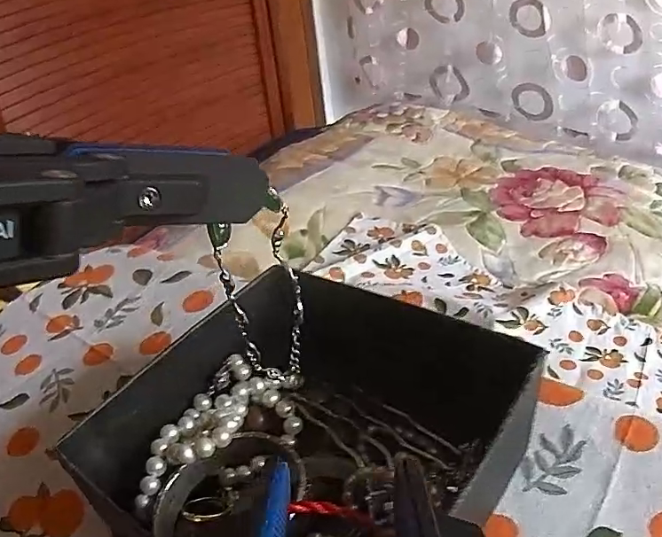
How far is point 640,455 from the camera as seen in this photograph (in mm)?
192

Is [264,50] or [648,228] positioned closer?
[648,228]

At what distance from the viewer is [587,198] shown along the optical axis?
3.195 feet

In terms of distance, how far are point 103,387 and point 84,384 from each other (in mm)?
14

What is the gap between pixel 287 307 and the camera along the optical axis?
244mm

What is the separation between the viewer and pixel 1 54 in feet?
2.354

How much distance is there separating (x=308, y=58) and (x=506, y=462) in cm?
226.0

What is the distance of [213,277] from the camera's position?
0.355 meters

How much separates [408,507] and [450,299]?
61.3 cm

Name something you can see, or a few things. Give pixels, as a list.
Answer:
- white pearl string [203, 423]
- black open box [509, 396]

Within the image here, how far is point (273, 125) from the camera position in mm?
1335

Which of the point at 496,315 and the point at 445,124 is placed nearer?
the point at 496,315

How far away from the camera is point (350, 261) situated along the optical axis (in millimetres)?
806

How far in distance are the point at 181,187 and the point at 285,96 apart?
4.217 ft

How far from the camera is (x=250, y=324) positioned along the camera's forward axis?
0.237 metres

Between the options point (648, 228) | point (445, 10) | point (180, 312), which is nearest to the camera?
point (180, 312)

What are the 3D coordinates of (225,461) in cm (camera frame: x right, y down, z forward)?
(-4.0, 7.1, 19.2)

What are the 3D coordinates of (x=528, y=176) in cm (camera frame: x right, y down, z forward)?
(40.6, -19.9, 107.6)
